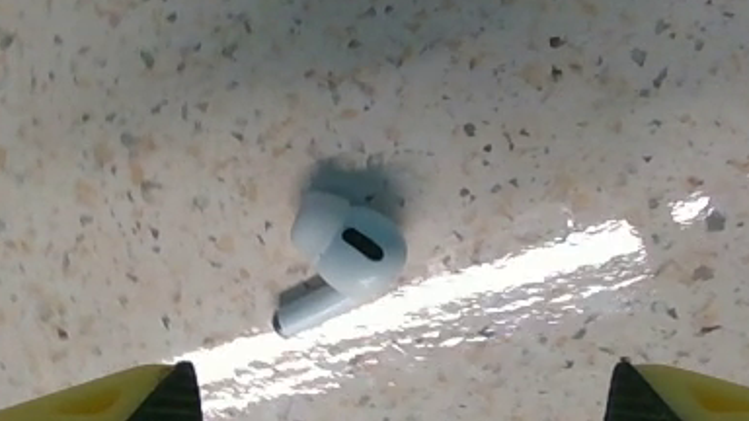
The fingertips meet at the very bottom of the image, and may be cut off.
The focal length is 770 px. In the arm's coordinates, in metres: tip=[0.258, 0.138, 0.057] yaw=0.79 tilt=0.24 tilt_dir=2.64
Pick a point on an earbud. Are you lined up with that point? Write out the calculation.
Earbud: pixel (342, 252)
Where the gripper would land: (418, 248)
Gap right in the image ~ -0.013 m
Gap up in the image ~ 0.002 m
Image right, in the arm's axes = (cos(yaw), sin(yaw)) = (cos(0.79), sin(0.79)) = (0.704, 0.710)
Image up, in the arm's axes = (-sin(yaw), cos(yaw)) = (-0.710, 0.704)
Move = gap right * image right + gap up * image up = -0.013 * (0.704, 0.710) + 0.002 * (-0.710, 0.704) = (-0.011, -0.008) m
New position = tip + move = (0.258, 0.138) + (-0.011, -0.008) = (0.247, 0.130) m
Distance to move = sqrt((-0.011)**2 + (-0.008)**2) = 0.014 m
Lined up (within 0.02 m)? 0.014 < 0.02, so yes
